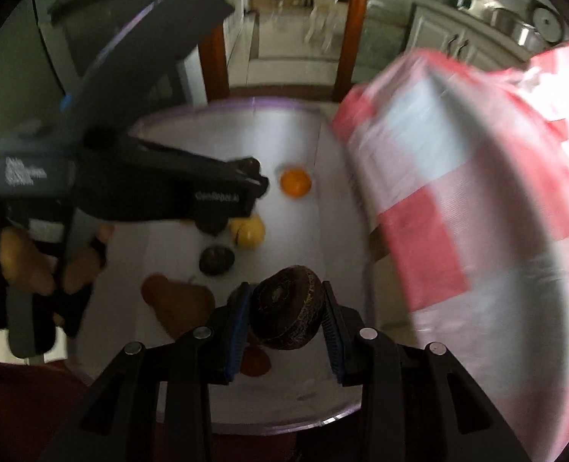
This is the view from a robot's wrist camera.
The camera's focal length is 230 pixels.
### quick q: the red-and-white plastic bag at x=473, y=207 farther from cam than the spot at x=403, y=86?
no

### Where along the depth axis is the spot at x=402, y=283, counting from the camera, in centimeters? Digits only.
10.5

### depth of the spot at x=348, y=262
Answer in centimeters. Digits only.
19.9

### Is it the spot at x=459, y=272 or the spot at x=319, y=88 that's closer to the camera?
spot at x=459, y=272

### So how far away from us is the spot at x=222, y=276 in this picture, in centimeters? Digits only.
26.5

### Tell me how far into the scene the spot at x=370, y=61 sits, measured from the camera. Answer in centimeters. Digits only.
106.8

